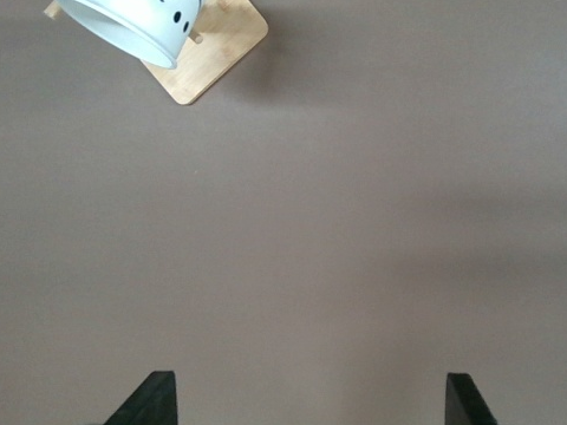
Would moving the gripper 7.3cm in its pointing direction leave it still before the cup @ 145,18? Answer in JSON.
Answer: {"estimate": true}
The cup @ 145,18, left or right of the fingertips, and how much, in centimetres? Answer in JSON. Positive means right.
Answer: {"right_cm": -12.9}
